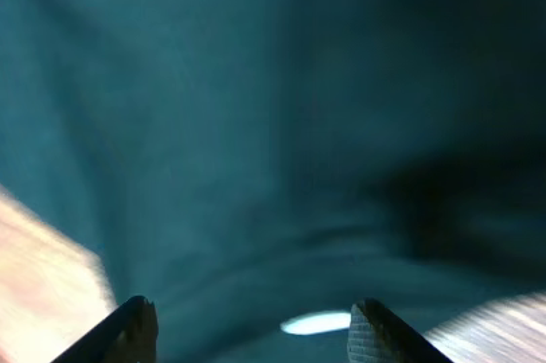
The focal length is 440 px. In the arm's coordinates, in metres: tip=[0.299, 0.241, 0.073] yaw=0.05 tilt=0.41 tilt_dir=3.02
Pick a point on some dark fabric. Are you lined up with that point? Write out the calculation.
Dark fabric: at (326, 113)
Where the gripper would land: (337, 182)
Error right in the image ≈ -0.007 m
Error up in the image ≈ 0.026 m
Image right, in the arm's axes = (cos(yaw), sin(yaw)) = (cos(0.05), sin(0.05)) = (0.999, 0.050)
Image up, in the arm's axes = (-sin(yaw), cos(yaw)) = (-0.050, 0.999)
Move = error right × image right + error up × image up = -0.007 × (0.999, 0.050) + 0.026 × (-0.050, 0.999) = (-0.008, 0.026) m
Target = tip + move = (0.299, 0.241) + (-0.008, 0.026) = (0.291, 0.267) m
Distance to move = √((-0.008)² + 0.026²) = 0.027 m
Lined up (within 0.02 m)? 0.027 ≥ 0.02, so no
